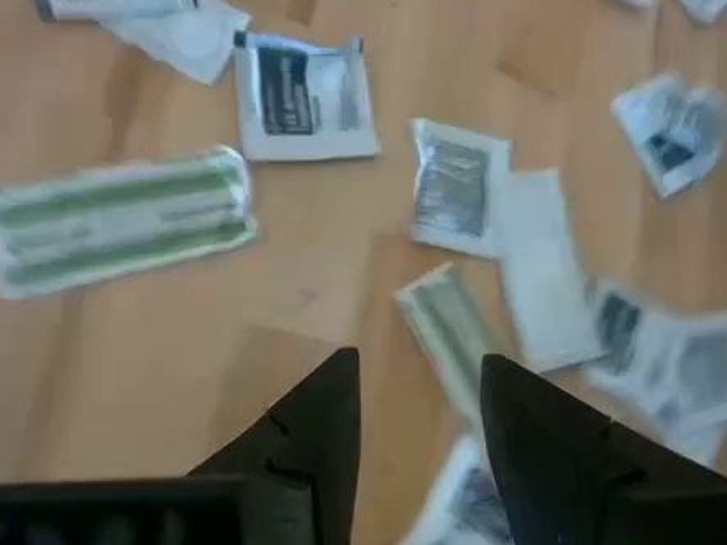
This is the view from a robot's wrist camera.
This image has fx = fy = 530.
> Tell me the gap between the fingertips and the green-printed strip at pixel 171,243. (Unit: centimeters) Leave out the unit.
12.8
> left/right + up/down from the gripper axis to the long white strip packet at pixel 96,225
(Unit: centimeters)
left: 11.2, up: 1.0
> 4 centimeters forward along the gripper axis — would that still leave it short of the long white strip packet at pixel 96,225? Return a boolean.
true
